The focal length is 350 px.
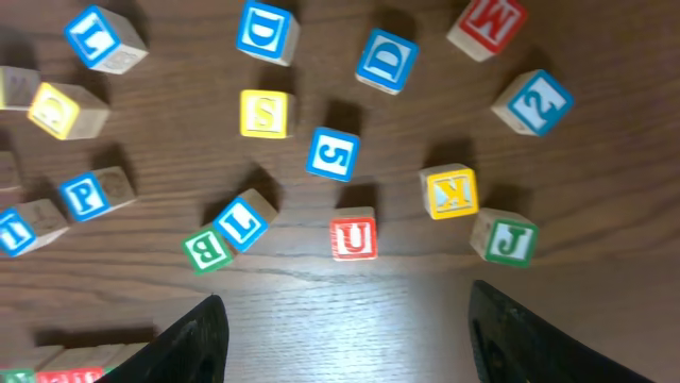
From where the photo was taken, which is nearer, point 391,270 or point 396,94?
point 396,94

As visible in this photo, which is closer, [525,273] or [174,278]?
[525,273]

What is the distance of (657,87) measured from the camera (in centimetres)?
23.1

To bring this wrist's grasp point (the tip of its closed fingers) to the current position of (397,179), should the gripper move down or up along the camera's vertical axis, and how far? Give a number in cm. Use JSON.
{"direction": "up", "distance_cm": 4.3}

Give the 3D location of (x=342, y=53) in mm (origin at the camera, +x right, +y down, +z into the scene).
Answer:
(4, -96, 243)

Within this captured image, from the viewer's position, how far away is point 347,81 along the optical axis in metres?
0.246

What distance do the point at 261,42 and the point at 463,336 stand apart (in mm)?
267

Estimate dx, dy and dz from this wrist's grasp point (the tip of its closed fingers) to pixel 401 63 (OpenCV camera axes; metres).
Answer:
(0.040, -0.113, 0.118)

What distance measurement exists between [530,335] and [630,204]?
255 mm

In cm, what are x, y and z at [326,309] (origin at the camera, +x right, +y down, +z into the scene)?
(-0.8, 9.8, 28.3)

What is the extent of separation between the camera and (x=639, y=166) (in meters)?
0.242

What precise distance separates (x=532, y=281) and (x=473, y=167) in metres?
0.102

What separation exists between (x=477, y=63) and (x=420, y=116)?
0.052 meters

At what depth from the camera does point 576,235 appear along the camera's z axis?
25.5 centimetres

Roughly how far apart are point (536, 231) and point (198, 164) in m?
0.247

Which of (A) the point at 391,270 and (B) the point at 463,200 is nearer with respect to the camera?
(B) the point at 463,200

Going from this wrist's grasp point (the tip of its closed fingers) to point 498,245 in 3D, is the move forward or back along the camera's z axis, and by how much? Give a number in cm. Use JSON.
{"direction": "forward", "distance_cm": 13.4}

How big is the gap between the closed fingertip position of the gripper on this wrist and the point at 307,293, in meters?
0.194

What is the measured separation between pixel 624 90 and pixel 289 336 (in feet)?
1.015

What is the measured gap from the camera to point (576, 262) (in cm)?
25.9

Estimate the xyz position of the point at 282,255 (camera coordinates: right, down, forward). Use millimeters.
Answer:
(-44, 53, 277)

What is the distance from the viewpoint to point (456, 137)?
9.75 inches

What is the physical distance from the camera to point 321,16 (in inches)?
9.41

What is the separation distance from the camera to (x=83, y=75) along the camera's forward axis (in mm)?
261

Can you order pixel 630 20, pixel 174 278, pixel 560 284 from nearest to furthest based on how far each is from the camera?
pixel 630 20, pixel 560 284, pixel 174 278

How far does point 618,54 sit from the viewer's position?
22.9 centimetres

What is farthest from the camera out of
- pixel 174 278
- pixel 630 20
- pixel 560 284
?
pixel 174 278
